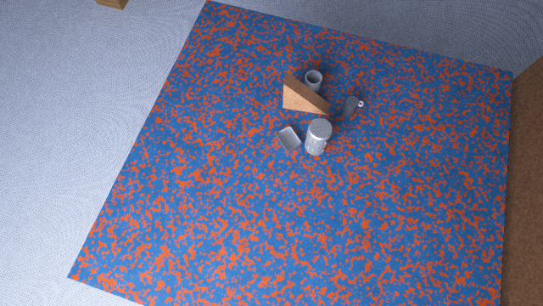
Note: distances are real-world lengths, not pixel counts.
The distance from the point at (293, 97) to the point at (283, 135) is 11.8 centimetres.
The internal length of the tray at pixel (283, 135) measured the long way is 6.6 centimetres.
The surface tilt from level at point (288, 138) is 0°.
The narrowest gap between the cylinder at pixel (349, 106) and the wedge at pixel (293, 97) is 4.2 centimetres.
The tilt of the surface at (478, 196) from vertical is 90°.
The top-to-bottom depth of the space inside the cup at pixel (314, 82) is 7.2 centimetres.
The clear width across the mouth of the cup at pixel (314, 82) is 4.3 centimetres.
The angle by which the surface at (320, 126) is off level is 0°.
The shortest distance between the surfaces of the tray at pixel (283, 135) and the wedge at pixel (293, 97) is 6.5 centimetres.
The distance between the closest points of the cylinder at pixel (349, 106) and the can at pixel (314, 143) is 10.3 centimetres.
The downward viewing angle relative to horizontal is 69°.
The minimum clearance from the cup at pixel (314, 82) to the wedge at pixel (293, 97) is 0.8 centimetres.
